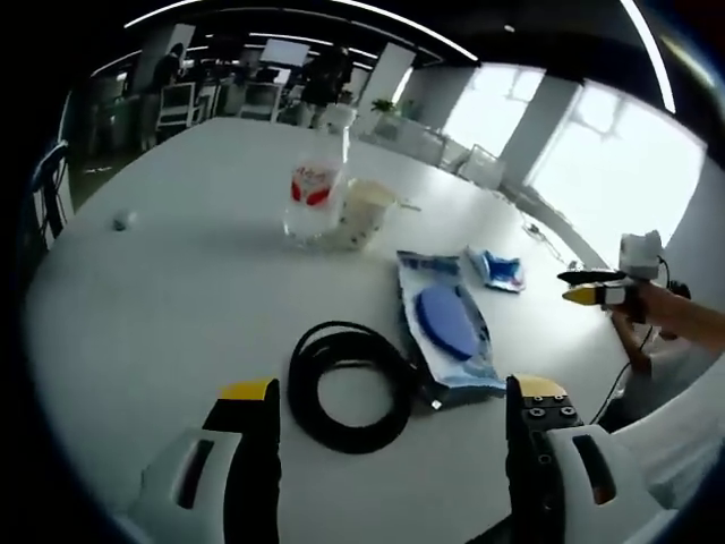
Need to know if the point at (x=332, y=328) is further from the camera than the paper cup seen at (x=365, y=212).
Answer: No
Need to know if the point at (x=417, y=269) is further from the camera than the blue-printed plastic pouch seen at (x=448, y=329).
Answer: Yes
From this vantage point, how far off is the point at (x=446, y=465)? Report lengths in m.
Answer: Roughly 0.158m.
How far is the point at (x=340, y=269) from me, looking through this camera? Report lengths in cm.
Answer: I'd estimate 28.9cm.
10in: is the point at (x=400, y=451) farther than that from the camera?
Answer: No
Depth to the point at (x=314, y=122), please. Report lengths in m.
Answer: Looks like 2.149m.
